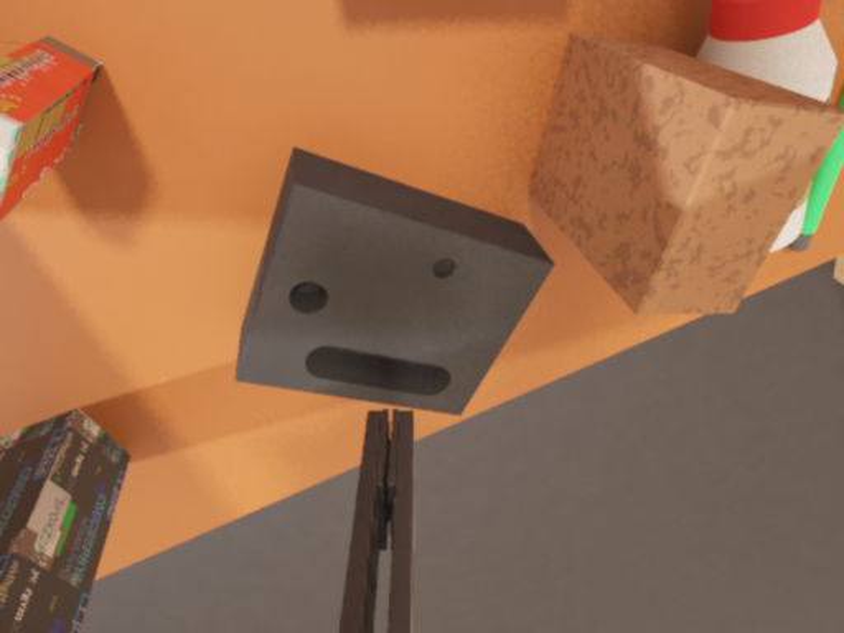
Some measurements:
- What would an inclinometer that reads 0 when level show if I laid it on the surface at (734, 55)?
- 65 degrees
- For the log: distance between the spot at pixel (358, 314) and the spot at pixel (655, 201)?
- 10.4 centimetres
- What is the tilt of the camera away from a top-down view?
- 39 degrees
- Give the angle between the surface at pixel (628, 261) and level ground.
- 90 degrees
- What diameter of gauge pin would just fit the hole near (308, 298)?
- 1.3 centimetres
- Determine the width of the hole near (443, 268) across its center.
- 0.8 centimetres
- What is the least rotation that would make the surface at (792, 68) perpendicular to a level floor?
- 62 degrees
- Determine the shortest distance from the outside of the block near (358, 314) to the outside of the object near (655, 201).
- 1.3 centimetres
